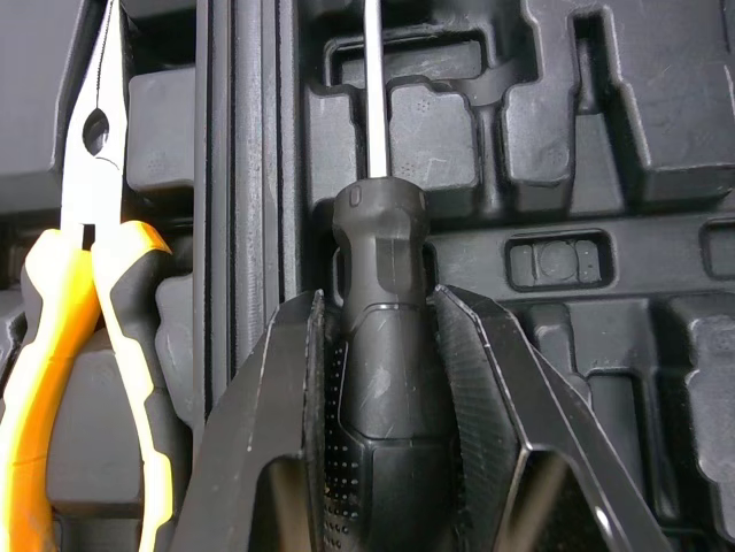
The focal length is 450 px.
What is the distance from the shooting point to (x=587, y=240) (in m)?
0.113

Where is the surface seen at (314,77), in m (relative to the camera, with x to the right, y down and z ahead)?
(-0.014, -0.052, 0.117)

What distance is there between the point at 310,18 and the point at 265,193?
50mm

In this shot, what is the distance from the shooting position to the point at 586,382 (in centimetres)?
9.9

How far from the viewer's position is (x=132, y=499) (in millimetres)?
104

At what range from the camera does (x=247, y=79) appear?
0.110m

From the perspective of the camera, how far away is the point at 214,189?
0.108m

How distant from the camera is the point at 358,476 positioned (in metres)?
0.074

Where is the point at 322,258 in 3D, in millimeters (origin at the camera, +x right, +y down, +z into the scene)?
(-11, -5, 114)

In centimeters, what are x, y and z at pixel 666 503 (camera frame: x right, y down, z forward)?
(6.7, 5.0, 9.8)

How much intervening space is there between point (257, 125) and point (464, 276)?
6.3 centimetres

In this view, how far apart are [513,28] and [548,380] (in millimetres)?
90

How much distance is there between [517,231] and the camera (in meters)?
0.114

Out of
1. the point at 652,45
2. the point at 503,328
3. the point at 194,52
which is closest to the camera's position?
the point at 503,328

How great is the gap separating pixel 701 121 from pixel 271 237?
97 millimetres

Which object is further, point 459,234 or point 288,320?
point 459,234

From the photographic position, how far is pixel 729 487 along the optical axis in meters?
0.085

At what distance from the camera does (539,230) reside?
0.112 m

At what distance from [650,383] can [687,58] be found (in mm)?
73

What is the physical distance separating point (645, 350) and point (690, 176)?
40 millimetres

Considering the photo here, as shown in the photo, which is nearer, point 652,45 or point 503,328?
point 503,328

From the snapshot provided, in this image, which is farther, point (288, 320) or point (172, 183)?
point (172, 183)

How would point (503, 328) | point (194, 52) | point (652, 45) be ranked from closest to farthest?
point (503, 328), point (652, 45), point (194, 52)
